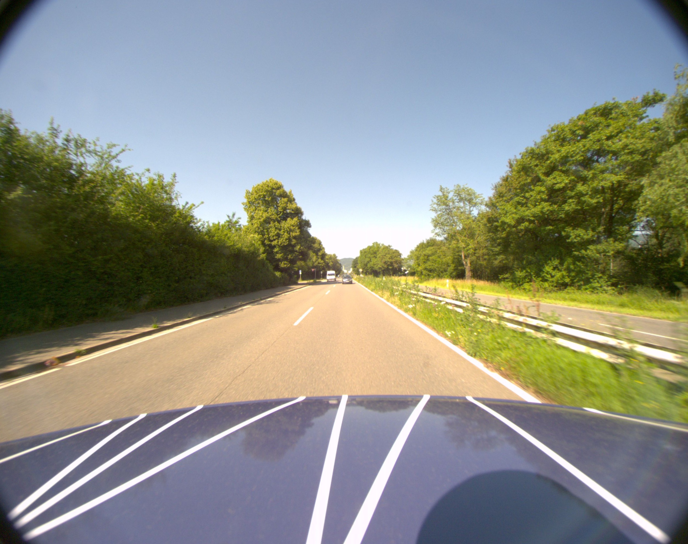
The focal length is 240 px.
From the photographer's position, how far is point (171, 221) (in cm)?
1150

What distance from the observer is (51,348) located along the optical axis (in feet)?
18.8

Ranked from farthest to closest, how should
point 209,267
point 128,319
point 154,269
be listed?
point 209,267 > point 154,269 > point 128,319

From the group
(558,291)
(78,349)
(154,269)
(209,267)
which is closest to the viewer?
(78,349)

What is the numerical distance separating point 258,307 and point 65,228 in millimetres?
7837

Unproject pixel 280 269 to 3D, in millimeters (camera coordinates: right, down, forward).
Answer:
(-9567, -801, 35899)

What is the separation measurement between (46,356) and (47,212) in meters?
4.48

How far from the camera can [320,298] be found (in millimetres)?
16574

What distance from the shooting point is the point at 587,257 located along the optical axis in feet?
49.8

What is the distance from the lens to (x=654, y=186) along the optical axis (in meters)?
11.2

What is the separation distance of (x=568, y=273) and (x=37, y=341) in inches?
1063

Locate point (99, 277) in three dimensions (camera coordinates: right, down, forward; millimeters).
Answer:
(-8599, 88, 8451)

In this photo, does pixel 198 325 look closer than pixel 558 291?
Yes

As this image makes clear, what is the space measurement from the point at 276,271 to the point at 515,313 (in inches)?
1150

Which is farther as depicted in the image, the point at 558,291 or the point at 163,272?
the point at 558,291

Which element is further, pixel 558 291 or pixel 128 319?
pixel 558 291

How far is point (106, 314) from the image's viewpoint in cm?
859

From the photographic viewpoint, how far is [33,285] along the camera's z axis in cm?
649

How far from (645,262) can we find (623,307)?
14.6m

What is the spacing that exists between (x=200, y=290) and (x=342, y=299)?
8359mm

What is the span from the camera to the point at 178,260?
12185mm

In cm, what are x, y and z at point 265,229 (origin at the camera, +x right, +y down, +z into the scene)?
(-1213, -692, 3675)

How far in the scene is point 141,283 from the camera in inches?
404
